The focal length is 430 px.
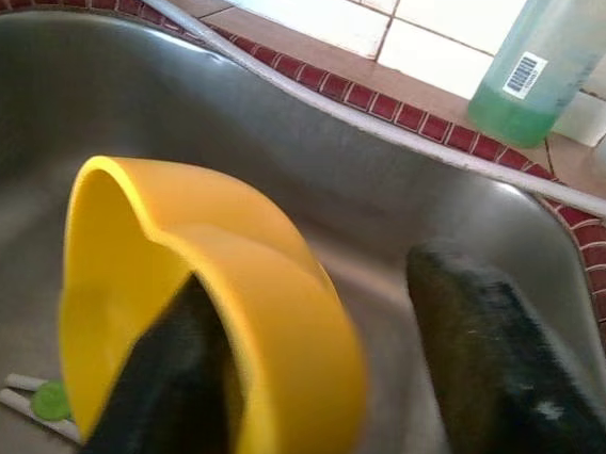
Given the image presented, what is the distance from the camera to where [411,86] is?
1.134ft

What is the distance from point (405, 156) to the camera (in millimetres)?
285

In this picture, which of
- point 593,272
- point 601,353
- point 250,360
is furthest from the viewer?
point 593,272

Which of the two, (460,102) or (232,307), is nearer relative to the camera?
(232,307)

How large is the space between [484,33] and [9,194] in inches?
15.16

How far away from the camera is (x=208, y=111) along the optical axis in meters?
0.312

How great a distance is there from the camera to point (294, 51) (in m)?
0.336

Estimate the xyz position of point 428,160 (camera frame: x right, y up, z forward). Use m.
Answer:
(0.082, 0.044, 0.282)

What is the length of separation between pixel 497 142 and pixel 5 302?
0.351 m

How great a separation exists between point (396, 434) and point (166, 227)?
0.272m

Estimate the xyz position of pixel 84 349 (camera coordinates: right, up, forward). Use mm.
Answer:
(-77, -43, 147)

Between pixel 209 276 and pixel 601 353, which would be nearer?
pixel 209 276

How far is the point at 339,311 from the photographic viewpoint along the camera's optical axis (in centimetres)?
8.0

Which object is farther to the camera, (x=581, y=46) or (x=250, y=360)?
(x=581, y=46)

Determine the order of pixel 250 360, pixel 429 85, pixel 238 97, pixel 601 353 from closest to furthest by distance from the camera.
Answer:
pixel 250 360
pixel 601 353
pixel 238 97
pixel 429 85

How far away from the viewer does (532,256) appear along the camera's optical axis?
0.262m

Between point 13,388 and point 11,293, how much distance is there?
0.231 ft

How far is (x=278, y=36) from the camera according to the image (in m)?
0.347

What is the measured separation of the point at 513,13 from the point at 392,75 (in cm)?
9.6

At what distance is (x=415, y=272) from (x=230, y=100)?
248 mm

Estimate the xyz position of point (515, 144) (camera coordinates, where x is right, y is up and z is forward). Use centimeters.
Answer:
(15.2, 5.9, 30.4)

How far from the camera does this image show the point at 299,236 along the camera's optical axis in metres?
0.104

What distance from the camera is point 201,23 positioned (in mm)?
294
